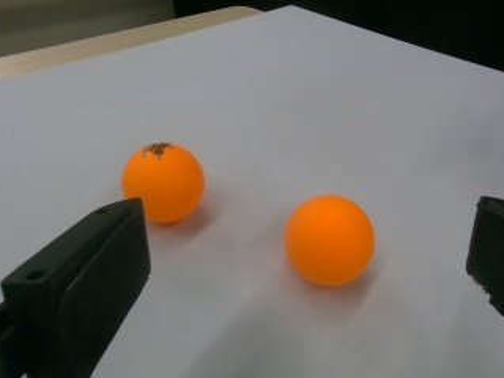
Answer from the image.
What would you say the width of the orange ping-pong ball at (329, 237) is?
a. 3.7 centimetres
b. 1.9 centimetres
a
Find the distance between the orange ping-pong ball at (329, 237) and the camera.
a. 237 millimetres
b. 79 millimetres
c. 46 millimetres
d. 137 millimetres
d
